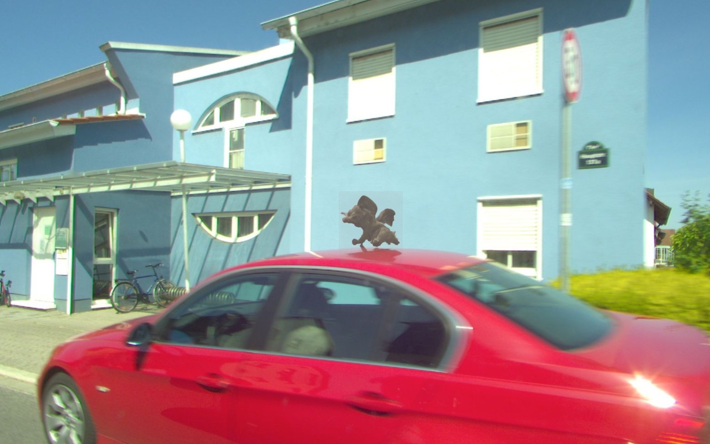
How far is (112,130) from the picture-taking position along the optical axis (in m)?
10.5

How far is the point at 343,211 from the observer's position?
8620mm

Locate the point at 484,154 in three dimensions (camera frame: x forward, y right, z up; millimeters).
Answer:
(7352, 2102, 1048)

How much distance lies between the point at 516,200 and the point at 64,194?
9274 millimetres

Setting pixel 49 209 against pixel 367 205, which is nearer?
pixel 367 205

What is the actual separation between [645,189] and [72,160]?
35.3 ft

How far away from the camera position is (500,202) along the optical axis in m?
7.19

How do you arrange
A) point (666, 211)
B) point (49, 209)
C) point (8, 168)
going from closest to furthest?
1. point (49, 209)
2. point (8, 168)
3. point (666, 211)

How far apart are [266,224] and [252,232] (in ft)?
2.43

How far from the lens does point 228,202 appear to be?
427 inches

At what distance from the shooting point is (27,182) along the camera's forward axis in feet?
28.7

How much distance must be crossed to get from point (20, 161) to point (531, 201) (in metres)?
11.6

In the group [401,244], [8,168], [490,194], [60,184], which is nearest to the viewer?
[490,194]

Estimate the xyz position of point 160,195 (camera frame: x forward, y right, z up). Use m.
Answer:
(11.56, -5.00, 0.65)

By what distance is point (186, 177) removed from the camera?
7871 mm

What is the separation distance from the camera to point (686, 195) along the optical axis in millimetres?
8706

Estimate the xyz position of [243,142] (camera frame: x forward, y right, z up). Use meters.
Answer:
(11.30, -2.78, 1.91)

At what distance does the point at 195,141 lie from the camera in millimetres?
11510

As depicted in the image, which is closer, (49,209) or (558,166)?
(558,166)

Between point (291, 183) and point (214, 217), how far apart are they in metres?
2.59

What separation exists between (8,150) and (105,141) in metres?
3.10

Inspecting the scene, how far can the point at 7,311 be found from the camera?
967cm

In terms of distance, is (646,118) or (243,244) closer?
(646,118)
